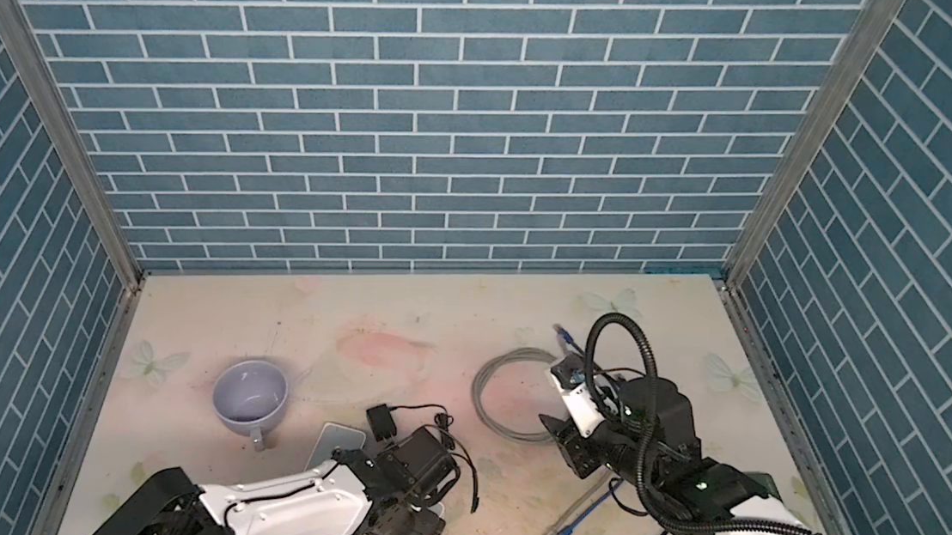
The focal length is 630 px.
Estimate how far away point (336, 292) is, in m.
1.217
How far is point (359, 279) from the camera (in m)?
1.243
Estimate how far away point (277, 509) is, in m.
0.529
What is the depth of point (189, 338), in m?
1.136
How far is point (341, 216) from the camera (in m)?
1.181
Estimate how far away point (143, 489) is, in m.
0.485
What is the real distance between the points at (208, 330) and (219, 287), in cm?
11.7
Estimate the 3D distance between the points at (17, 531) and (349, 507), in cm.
61.3
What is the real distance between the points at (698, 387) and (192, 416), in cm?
85.2
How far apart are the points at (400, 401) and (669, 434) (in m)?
0.507
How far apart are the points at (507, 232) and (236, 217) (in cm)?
50.8
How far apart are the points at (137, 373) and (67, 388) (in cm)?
11.2
